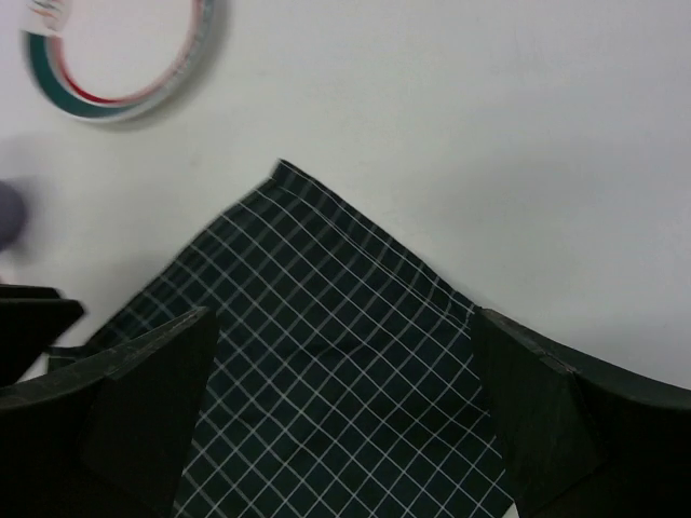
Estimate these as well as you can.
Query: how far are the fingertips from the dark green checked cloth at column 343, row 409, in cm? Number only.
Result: 18.4
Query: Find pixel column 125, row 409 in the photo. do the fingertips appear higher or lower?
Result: higher
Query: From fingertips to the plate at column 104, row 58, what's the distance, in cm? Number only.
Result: 40.3
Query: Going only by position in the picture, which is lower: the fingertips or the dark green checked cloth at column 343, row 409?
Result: the dark green checked cloth at column 343, row 409
